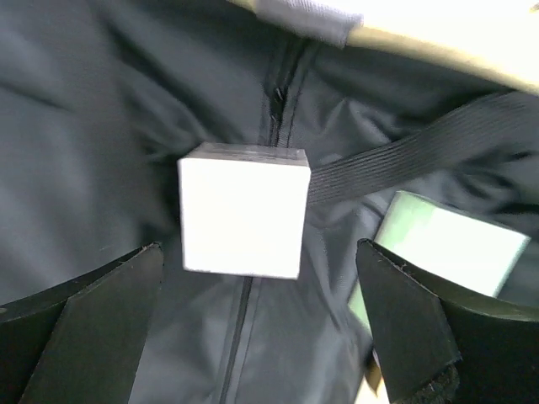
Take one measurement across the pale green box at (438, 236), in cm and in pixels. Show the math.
Actual span ≈ 8.8 cm
Endpoints: (386, 214), (512, 268)
Span in pixels = √((512 - 386)² + (268 - 214)²) = 137 px
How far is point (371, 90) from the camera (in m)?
0.157
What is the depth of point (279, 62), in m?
0.153
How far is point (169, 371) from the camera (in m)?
0.222
